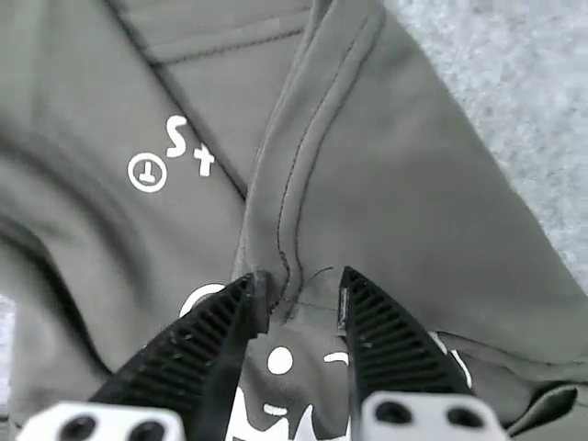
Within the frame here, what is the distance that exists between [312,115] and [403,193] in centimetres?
4.2

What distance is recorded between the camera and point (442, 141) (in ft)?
0.471

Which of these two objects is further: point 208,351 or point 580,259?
point 580,259

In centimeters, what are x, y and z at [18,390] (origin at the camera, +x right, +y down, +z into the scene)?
(-9.2, 6.0, 14.5)

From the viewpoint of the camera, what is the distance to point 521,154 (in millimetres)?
153

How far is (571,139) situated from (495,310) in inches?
2.66

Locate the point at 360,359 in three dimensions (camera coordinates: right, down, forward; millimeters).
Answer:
(17, 31, 91)

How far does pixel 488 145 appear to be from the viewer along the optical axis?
15.2 cm

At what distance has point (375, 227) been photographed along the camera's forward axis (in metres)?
0.148

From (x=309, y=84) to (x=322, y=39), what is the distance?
0.015 m

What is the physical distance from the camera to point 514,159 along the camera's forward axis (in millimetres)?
153

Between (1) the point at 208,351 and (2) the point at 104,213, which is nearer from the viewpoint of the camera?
(1) the point at 208,351

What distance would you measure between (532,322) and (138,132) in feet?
0.501

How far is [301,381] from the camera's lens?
0.507 ft

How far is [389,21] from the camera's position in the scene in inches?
5.49

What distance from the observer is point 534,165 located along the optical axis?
0.154 metres

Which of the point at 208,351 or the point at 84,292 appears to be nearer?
the point at 208,351

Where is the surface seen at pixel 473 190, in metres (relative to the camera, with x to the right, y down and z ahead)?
(0.067, -0.009, 0.148)

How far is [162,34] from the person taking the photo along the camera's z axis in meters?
0.142

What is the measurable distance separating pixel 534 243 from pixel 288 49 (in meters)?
0.112

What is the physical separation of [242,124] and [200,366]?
0.270 feet
